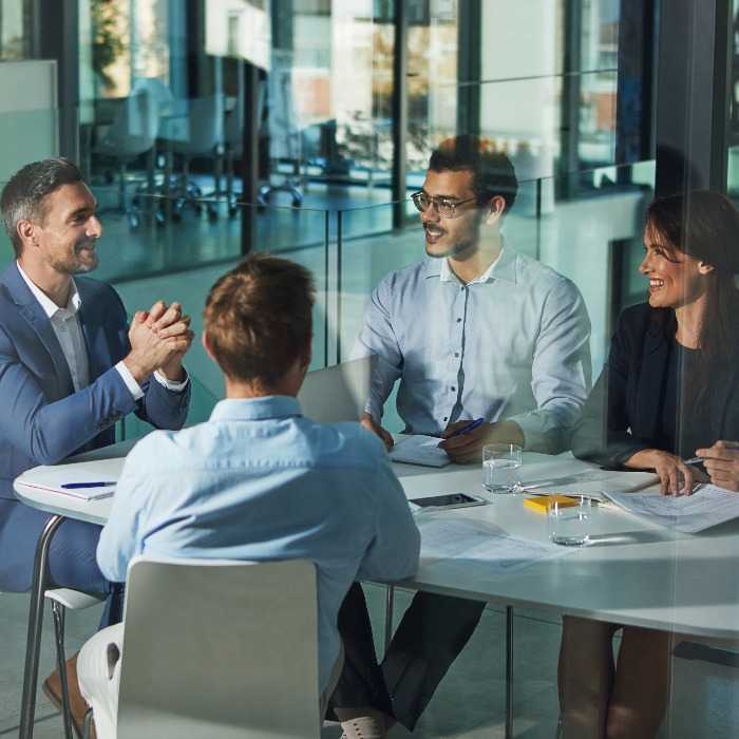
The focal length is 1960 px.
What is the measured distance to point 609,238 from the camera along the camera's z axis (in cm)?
962

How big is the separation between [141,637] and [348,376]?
1.41m

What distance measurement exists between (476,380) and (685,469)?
2.01m

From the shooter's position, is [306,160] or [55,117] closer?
[55,117]

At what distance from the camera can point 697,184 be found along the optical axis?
320 cm

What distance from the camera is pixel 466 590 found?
2932mm

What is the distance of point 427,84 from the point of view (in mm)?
13185

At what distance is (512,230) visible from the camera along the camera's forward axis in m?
7.68

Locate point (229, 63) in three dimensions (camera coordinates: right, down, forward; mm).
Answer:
(-930, -2031, 13004)

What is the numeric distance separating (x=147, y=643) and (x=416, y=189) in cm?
1085

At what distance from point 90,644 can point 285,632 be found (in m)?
0.67

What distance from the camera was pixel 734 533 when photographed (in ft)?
11.2

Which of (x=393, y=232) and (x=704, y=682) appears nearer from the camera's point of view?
(x=704, y=682)

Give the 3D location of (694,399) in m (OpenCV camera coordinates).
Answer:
(0.53, 0.05, 3.18)

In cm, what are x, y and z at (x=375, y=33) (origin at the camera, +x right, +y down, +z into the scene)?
(4, -231, 1343)

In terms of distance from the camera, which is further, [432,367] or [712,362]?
[432,367]

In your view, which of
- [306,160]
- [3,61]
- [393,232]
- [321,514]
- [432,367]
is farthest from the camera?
[306,160]

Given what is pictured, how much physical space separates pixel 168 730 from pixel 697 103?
128 centimetres

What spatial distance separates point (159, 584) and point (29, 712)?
1555mm

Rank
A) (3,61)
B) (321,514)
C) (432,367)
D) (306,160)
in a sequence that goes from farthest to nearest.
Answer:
(306,160) > (3,61) > (432,367) > (321,514)

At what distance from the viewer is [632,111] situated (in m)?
12.4

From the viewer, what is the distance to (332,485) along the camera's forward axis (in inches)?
109

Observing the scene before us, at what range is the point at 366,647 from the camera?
3.88 metres
